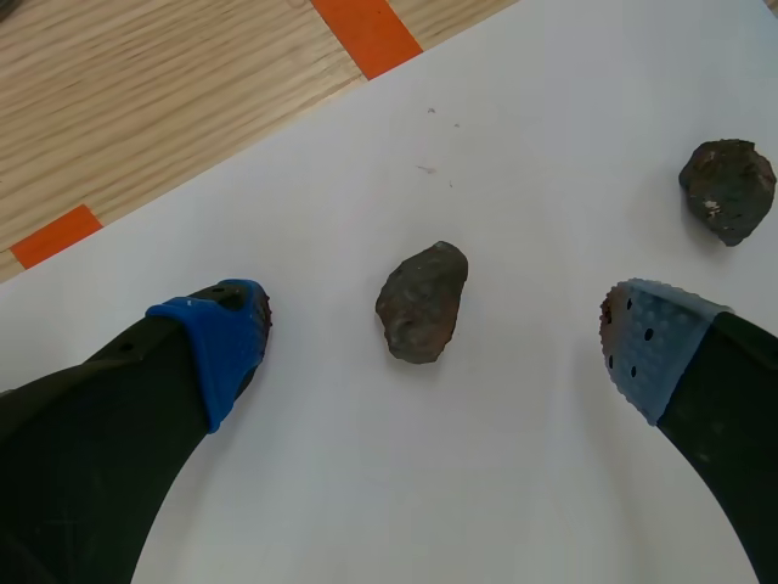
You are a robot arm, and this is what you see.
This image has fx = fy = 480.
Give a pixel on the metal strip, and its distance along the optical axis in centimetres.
not in this picture
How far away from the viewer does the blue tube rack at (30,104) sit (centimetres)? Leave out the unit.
no blue tube rack in view
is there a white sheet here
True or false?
true
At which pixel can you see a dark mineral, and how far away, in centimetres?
(419,304), 10.7 cm
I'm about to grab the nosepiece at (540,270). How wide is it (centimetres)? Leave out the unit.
not found
